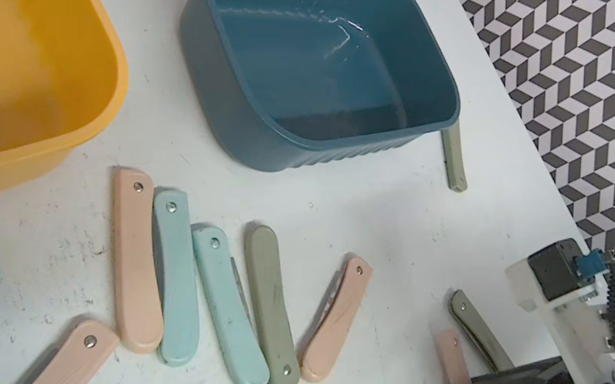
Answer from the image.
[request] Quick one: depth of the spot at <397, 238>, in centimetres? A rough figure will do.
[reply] 45 cm.
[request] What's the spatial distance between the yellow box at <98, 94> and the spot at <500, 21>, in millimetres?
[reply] 649 mm.
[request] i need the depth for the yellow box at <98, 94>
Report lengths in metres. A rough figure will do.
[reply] 0.27 m.
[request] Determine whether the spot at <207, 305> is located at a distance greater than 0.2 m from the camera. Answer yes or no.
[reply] Yes.
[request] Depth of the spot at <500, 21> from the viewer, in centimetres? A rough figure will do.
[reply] 74 cm.
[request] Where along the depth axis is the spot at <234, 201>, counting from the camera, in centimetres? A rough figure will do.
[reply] 36 cm.
